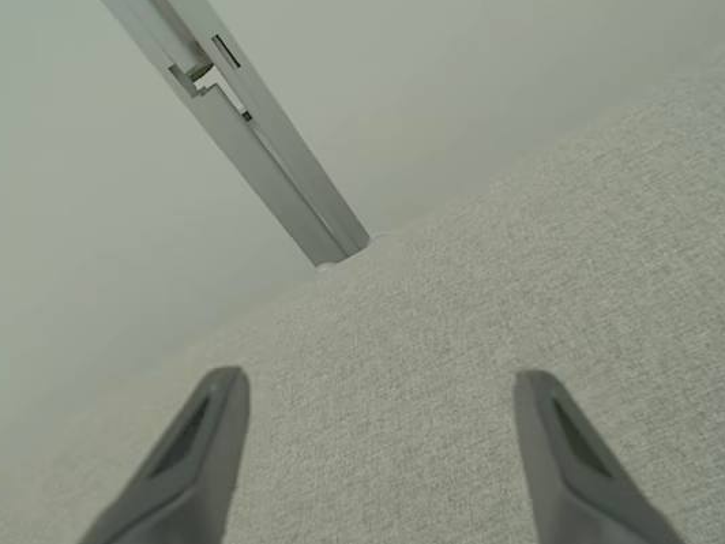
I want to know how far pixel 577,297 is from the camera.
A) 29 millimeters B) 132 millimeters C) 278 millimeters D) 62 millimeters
C
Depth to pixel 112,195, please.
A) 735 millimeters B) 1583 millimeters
A
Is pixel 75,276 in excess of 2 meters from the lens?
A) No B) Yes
A
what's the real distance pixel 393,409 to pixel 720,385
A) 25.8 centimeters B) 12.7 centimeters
B
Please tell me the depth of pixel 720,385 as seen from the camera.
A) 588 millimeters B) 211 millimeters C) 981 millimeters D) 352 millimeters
B
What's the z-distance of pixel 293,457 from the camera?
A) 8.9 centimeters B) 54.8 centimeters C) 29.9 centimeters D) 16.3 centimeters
C
